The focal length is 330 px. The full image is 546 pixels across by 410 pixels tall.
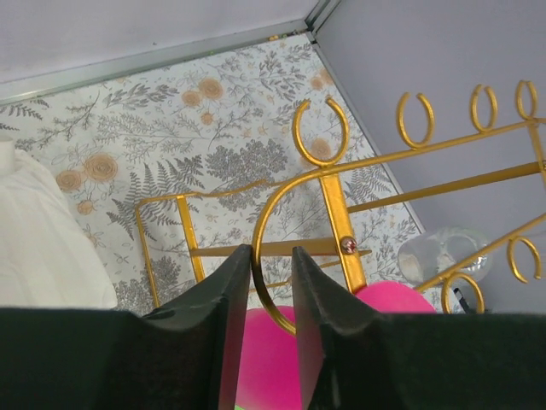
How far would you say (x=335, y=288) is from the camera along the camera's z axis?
0.094 m

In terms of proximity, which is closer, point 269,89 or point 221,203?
point 221,203

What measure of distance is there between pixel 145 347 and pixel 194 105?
0.522 metres

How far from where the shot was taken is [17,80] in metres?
0.421

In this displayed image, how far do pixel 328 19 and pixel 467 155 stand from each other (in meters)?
0.392

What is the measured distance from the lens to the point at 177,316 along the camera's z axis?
0.230ft

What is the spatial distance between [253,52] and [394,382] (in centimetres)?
64.3

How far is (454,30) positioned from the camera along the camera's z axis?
53.0 cm

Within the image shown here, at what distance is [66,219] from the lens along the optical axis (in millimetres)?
371

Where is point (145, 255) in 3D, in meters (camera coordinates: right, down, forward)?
(-0.170, 0.061, 0.433)

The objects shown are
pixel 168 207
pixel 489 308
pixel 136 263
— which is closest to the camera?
pixel 136 263

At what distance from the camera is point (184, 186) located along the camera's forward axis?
480 mm

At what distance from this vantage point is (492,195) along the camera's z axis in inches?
23.42

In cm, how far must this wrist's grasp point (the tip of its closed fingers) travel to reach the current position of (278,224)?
38.4

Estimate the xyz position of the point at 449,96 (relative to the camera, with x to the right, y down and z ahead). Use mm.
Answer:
(306, -199, 578)

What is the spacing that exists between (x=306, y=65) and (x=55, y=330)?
2.260ft

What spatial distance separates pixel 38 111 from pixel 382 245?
1.888ft

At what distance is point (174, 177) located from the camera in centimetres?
47.7

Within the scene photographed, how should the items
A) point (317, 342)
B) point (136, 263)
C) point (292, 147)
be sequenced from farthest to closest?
point (292, 147), point (136, 263), point (317, 342)

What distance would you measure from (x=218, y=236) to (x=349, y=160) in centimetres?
30.4

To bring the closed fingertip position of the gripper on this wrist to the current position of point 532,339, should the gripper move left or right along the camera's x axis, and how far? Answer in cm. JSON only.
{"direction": "right", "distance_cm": 2.9}

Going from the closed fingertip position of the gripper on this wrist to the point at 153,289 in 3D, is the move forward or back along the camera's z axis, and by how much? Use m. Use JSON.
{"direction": "forward", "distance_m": 0.277}

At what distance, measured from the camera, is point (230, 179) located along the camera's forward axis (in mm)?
515

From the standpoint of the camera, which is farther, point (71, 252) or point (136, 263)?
point (136, 263)

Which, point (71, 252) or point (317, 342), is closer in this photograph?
point (317, 342)

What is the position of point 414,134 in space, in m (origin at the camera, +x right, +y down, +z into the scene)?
(0.277, -0.149, 0.658)

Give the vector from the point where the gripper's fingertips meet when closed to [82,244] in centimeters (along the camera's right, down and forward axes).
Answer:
(-21.8, 2.2, 22.8)
